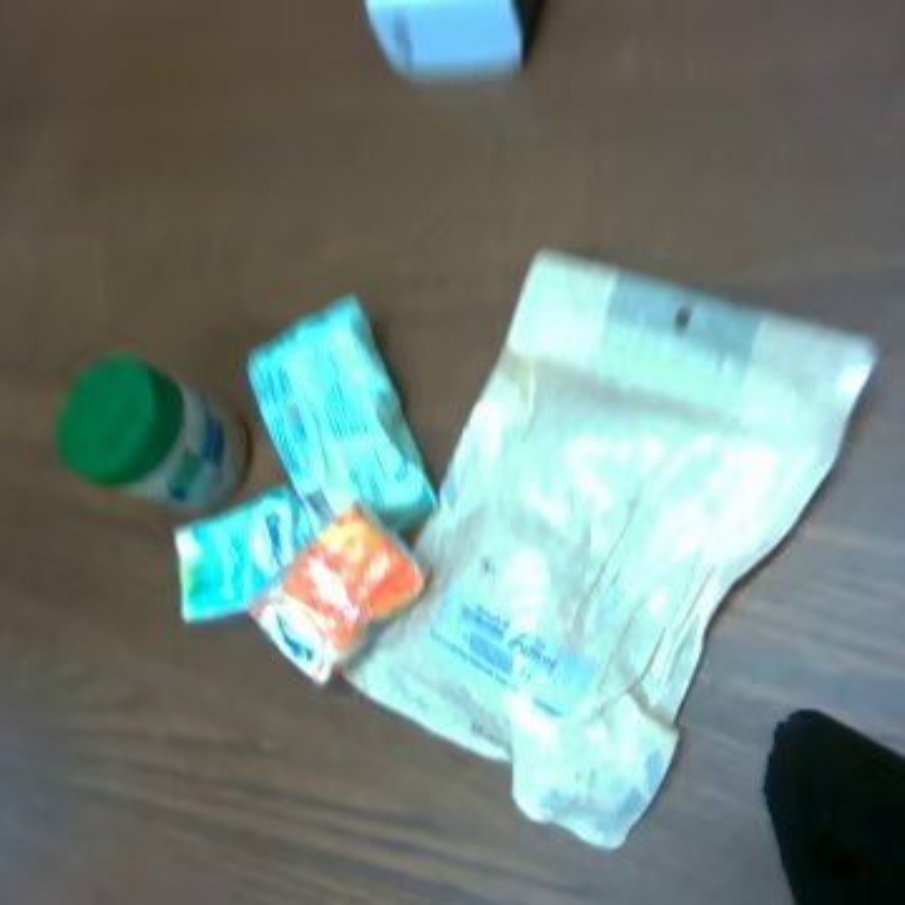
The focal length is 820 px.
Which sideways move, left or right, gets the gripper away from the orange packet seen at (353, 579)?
Right.

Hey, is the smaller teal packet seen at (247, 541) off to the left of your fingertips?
Yes.

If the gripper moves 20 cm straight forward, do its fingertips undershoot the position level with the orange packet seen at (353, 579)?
Yes.

